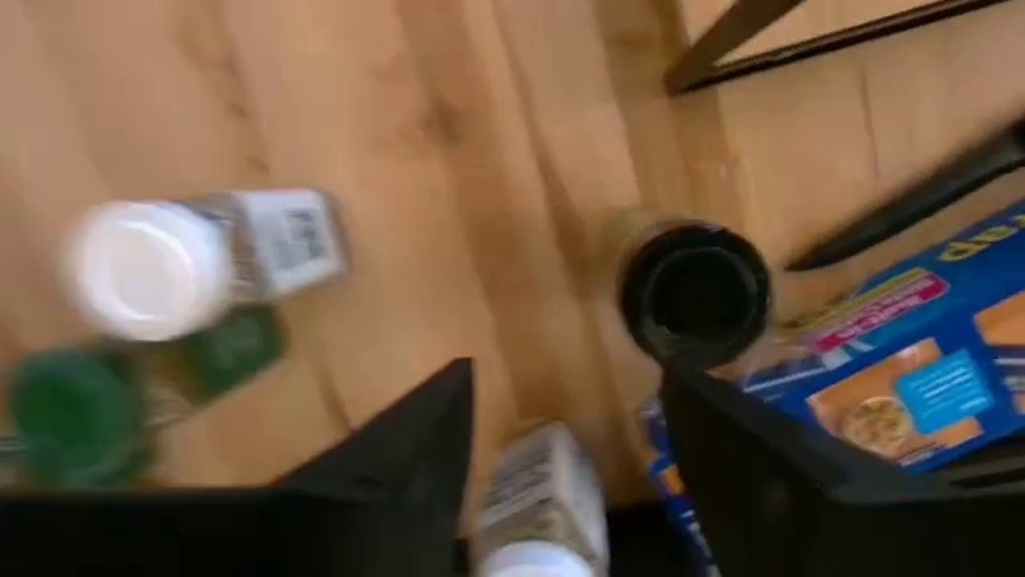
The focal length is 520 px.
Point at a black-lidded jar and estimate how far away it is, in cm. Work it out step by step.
Location: (697, 292)
Edges: (618, 283), (770, 304)
Span in pixels = sqrt((770 - 618)^2 + (304 - 283)^2) = 153 px
Physical span ≈ 4.3 cm
Depth = focal length * physical span / span in pixels = 520 * 4.3 / 153 = 14.6 cm
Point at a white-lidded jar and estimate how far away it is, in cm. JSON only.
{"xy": [152, 266], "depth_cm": 16.4}
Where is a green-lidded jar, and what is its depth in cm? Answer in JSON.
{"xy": [72, 415], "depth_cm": 17.8}
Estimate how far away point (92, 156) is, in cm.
26.8
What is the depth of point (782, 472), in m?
0.065
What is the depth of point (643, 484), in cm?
27.9
